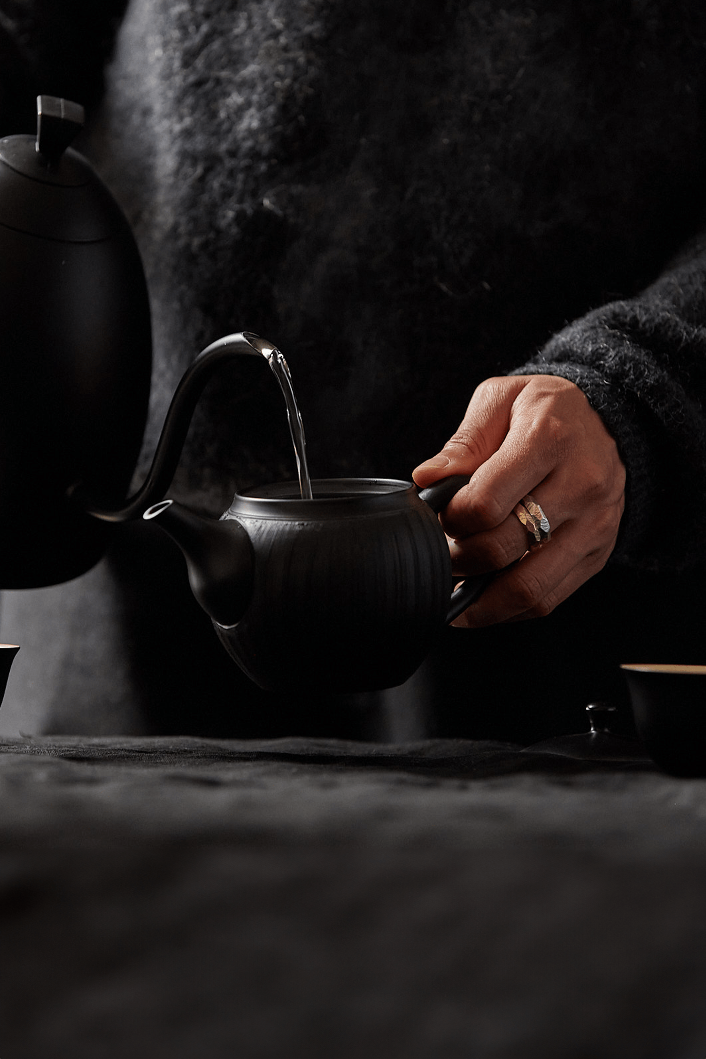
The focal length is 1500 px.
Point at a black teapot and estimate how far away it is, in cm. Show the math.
Pixel: (307, 560)
Edge pixels: (154, 455), (431, 643)
Size in pixels = sqrt((431 - 154)^2 + (643 - 455)^2) = 335 px
Real size: about 12.8 cm
Distance from the camera = focal length * real size / size in pixels = 1500 * 12.8 / 335 = 57.3 cm
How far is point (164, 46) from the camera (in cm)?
84.8
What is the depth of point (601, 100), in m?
0.80
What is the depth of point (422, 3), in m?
0.82
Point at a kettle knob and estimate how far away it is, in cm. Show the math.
Pixel: (56, 126)
Edge pixels: (49, 166), (61, 100)
Size in pixels = sqrt((61 - 49)^2 + (166 - 100)^2) = 67 px
Real size: about 3.1 cm
Distance from the camera = focal length * real size / size in pixels = 1500 * 3.1 / 67 = 69.4 cm
